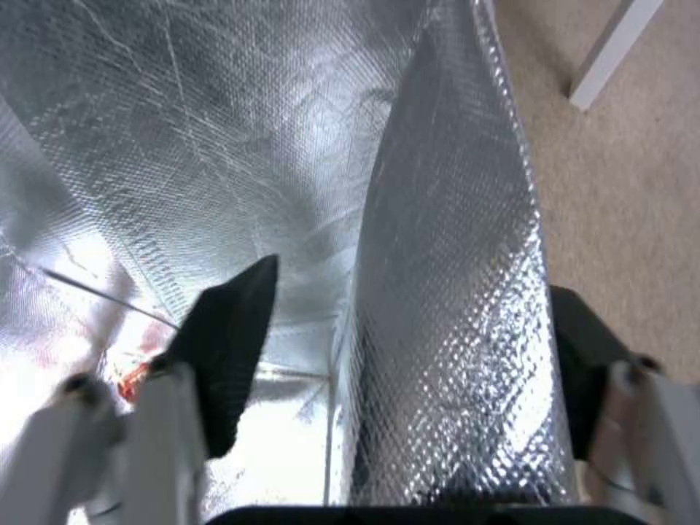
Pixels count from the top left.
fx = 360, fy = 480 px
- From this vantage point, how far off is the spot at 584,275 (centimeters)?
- That's 39.6 centimeters.
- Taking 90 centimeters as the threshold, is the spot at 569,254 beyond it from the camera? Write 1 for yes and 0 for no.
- 0
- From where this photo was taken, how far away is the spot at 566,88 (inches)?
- 21.6 inches, roughly.
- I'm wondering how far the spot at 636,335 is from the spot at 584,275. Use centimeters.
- I'd say 6.6 centimeters.
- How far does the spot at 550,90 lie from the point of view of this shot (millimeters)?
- That's 540 millimeters.
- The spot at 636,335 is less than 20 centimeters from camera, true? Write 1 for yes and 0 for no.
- 0
